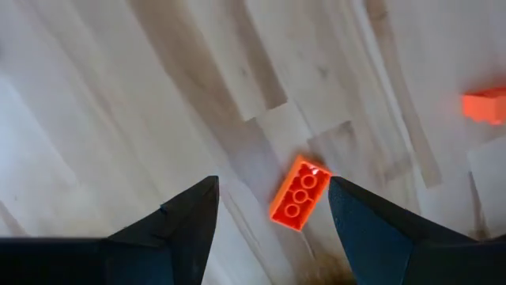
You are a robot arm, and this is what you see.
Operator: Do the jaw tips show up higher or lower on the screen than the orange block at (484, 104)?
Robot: Lower.
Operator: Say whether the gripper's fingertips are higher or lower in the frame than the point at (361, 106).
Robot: Lower.
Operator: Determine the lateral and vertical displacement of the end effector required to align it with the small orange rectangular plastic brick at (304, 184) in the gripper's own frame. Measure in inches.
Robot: Right: 1.4 in, then down: 2.4 in.
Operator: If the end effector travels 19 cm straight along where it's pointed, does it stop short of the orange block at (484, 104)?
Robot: No.
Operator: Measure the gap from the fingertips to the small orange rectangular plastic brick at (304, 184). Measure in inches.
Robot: 5.2 in.
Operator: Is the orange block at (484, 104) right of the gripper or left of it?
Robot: Right.
